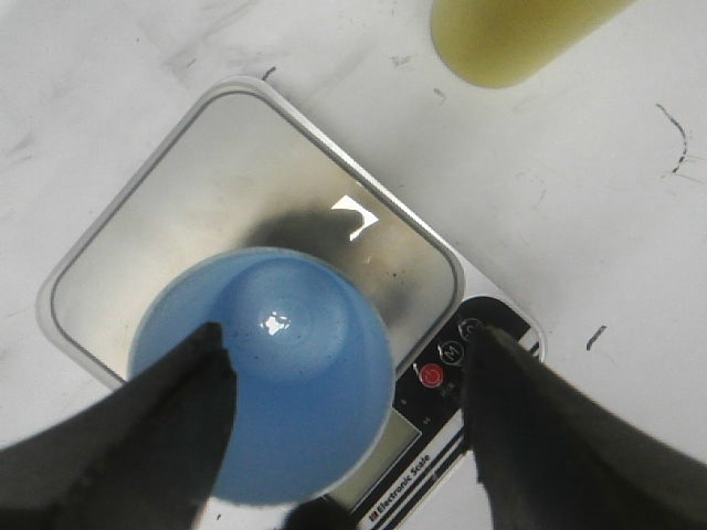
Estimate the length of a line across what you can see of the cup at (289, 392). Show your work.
Physical size ~ 7.5 cm
Edges: (199, 263), (346, 474)
Size in pixels = sqrt((346 - 199)**2 + (474 - 263)**2) = 257 px
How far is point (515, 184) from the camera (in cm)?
27.4
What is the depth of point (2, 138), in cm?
26.4
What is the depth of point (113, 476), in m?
0.070
